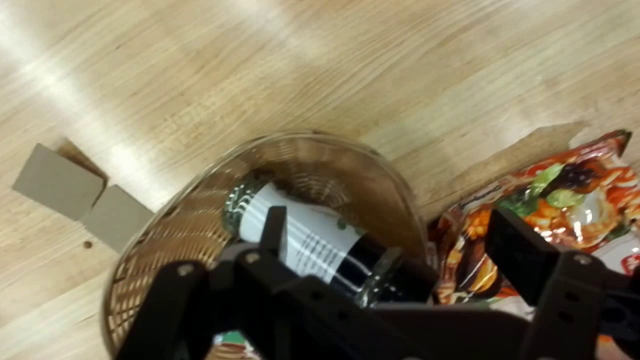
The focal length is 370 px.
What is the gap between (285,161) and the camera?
0.776 feet

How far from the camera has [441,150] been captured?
25.5 centimetres

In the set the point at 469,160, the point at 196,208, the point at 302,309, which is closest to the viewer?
the point at 302,309

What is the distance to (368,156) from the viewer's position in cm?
20.3

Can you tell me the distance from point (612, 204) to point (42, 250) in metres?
0.40

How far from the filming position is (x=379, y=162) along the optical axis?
0.659 ft

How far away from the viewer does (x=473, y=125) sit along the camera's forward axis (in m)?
0.25

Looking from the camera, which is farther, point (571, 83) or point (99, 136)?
point (99, 136)

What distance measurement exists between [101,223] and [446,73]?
0.27 metres

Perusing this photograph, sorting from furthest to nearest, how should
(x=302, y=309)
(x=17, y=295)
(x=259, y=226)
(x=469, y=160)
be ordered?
(x=17, y=295), (x=469, y=160), (x=259, y=226), (x=302, y=309)

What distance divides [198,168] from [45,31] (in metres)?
0.13

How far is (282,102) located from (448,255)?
149 millimetres

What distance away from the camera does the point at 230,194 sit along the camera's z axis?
220mm

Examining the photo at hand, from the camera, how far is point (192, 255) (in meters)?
0.27

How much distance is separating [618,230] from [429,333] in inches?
8.22

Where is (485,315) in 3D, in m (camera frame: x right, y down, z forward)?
(0.041, 0.034, 0.092)

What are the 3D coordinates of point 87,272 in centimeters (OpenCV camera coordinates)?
(-18.4, 7.3, 28.9)

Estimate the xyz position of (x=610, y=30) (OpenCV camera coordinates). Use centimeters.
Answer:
(18.4, -9.5, 23.3)

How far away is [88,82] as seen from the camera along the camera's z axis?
25.2 centimetres

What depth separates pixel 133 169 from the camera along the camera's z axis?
267 mm

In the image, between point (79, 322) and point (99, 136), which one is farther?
point (79, 322)

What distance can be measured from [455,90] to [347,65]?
0.07m
